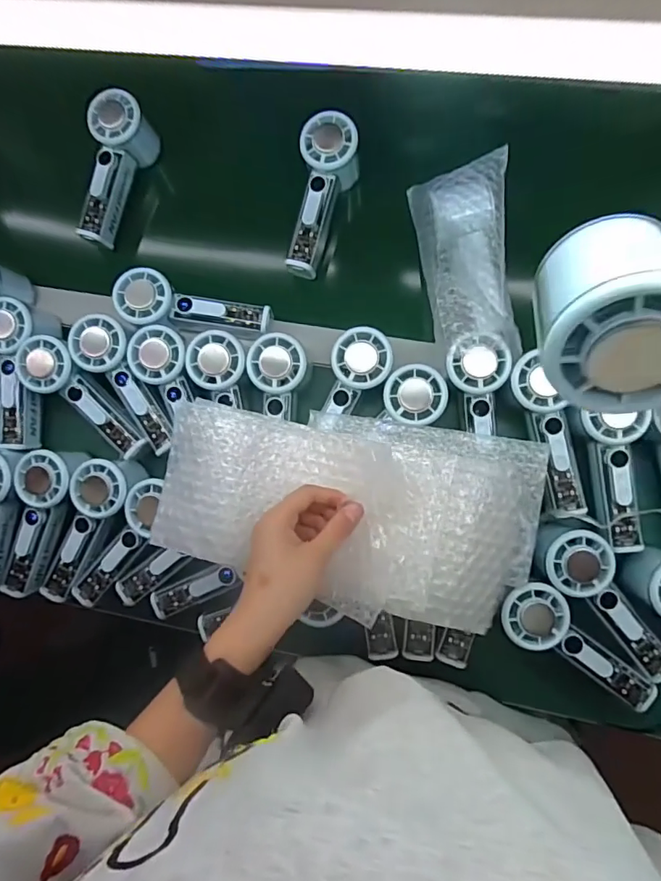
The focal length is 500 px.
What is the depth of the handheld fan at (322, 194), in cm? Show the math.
Opposite edges: (334, 110), (315, 278)
Physical span ≈ 17.6 cm
Span in the image = √((334 − 315)² + (278 − 110)²) = 169 px
Depth = focal length × physical span / span in the image = 500 × 17.6 / 169 = 52.1 cm
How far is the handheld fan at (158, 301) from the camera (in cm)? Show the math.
Opposite edges: (115, 282), (265, 331)
Physical span ≈ 15.8 cm
Span in the image = √((265 − 115)² + (331 − 282)²) = 158 px
Depth = focal length × physical span / span in the image = 500 × 15.8 / 158 = 50.0 cm
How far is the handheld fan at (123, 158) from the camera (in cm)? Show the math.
Opposite edges: (124, 89), (112, 249)
Physical span ≈ 17.5 cm
Span in the image = √((124 − 112)² + (249 − 89)²) = 160 px
Depth = focal length × physical span / span in the image = 500 × 17.5 / 160 = 54.7 cm
